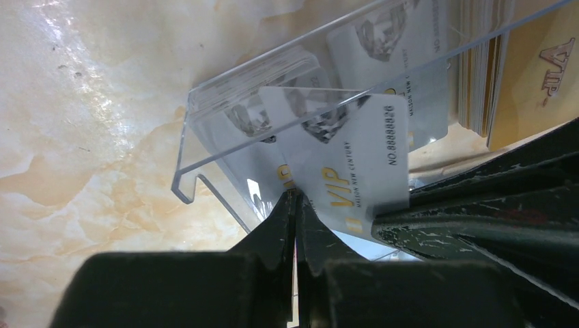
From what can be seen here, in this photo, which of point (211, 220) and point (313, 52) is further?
point (211, 220)

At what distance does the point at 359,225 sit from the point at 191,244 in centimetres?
11.9

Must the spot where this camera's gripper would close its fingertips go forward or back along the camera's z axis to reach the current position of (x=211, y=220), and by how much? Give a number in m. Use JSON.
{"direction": "forward", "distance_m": 0.040}

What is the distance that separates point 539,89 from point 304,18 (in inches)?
4.50

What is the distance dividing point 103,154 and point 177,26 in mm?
74

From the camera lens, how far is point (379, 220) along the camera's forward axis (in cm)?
12.2

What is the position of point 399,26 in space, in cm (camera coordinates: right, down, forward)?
(4.7, -6.1, 13.1)

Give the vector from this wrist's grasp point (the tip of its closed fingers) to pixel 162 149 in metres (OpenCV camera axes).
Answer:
(-0.068, -0.027, 0.001)

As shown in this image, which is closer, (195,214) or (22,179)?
(22,179)

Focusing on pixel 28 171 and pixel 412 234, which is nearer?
pixel 412 234

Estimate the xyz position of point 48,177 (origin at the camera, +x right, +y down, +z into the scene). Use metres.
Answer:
(-0.122, 0.007, 0.145)

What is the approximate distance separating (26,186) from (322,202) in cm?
14.7

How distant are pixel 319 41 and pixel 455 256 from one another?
0.341 feet

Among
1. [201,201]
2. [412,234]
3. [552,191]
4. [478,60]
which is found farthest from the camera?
[201,201]

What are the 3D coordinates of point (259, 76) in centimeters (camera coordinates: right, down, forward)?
(-1.5, -3.8, 12.7)

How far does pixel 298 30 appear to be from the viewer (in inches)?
5.10

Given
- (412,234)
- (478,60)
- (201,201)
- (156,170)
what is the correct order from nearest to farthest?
(412,234), (478,60), (156,170), (201,201)

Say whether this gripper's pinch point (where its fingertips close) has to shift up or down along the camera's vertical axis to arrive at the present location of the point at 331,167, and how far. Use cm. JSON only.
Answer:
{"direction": "up", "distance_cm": 1.8}

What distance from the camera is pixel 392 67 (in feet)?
0.47

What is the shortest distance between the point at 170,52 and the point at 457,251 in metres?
0.14

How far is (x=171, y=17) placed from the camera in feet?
0.38

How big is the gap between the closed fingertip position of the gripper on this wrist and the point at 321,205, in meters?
0.01

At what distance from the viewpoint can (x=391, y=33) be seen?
132 mm

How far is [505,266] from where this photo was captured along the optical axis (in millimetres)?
95

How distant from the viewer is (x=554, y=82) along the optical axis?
13.6cm

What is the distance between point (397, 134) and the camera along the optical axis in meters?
0.10

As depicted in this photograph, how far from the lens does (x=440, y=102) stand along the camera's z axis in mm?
162
